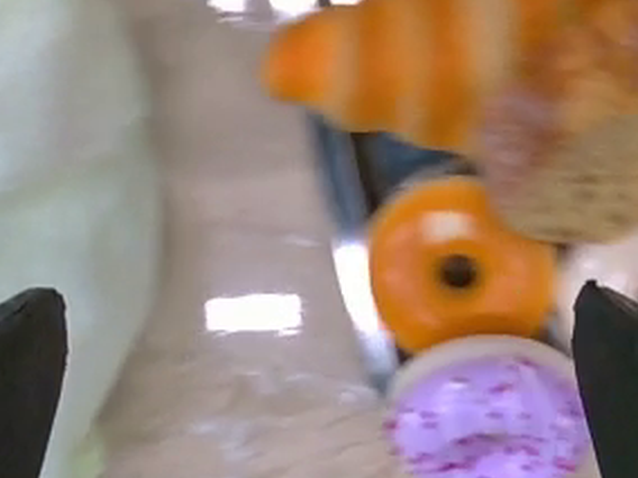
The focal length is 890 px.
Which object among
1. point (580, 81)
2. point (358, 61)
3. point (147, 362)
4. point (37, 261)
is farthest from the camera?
point (147, 362)

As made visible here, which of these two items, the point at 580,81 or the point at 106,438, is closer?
the point at 580,81

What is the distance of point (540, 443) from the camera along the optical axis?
0.940 ft

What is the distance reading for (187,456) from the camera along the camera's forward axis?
37.8 cm

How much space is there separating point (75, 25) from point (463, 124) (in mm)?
132

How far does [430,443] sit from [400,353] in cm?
5.4

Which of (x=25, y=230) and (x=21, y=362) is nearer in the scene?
(x=21, y=362)

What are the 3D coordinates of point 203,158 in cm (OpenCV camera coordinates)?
(-4.6, -3.2, 34.8)

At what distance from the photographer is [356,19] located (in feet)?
0.920

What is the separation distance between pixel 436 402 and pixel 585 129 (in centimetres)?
9.8

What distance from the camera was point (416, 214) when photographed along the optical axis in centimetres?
30.1

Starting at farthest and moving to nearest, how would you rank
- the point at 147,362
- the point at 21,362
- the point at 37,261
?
the point at 147,362 > the point at 37,261 > the point at 21,362

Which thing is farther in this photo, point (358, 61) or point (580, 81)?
point (358, 61)

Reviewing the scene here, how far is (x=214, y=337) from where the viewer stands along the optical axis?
1.191ft

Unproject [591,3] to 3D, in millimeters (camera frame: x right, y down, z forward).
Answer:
(83, -72, 264)

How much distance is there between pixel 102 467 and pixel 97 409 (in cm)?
5.0

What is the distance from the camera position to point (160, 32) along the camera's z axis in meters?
0.342

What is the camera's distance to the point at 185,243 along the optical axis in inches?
14.08

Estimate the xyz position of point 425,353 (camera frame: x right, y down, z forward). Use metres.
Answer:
(0.035, 0.038, 0.296)

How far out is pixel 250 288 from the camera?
1.165ft

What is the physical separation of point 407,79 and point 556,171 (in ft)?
0.181

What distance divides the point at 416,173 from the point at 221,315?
100 millimetres

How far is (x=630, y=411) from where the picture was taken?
123mm
